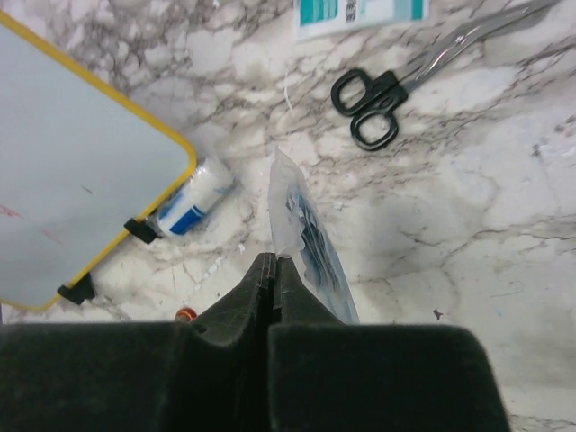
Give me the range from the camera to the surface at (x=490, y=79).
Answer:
22.0 centimeters
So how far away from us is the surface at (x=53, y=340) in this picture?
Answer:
3.3 centimeters
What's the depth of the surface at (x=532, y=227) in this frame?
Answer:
21.6 centimeters
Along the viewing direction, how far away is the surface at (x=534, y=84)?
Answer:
21.0 centimeters
